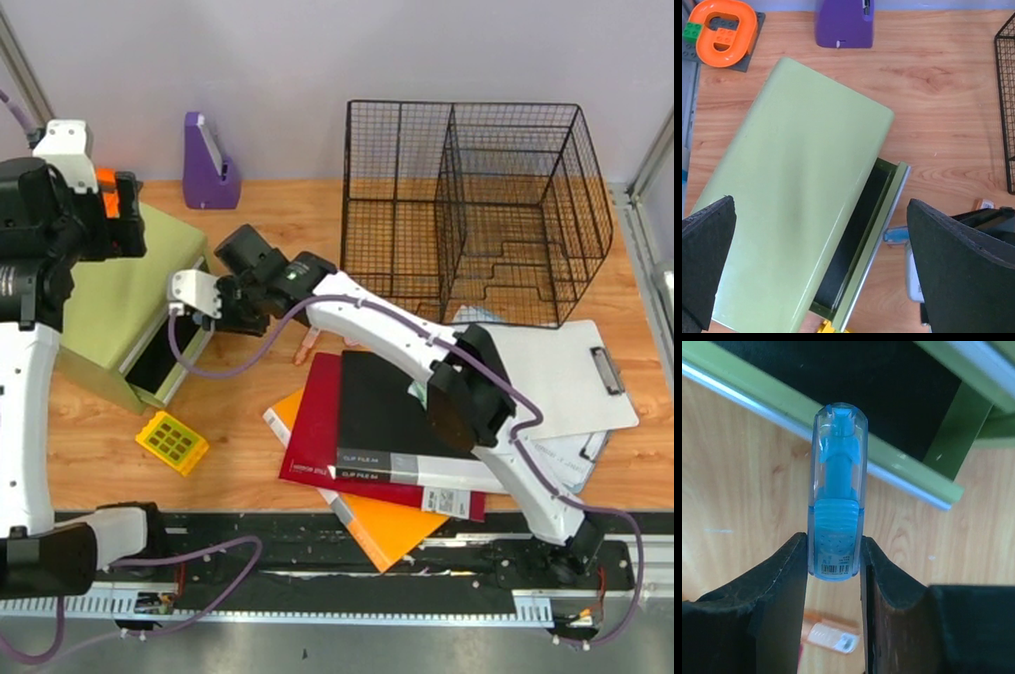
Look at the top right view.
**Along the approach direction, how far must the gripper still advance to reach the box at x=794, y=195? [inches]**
Close to 3.6 inches.

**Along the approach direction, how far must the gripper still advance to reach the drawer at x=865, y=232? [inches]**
Close to 4.7 inches.

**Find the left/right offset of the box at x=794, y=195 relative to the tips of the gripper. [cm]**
Around 2.8 centimetres left.

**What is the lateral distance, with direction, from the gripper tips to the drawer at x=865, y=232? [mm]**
61 millimetres right, more or less.

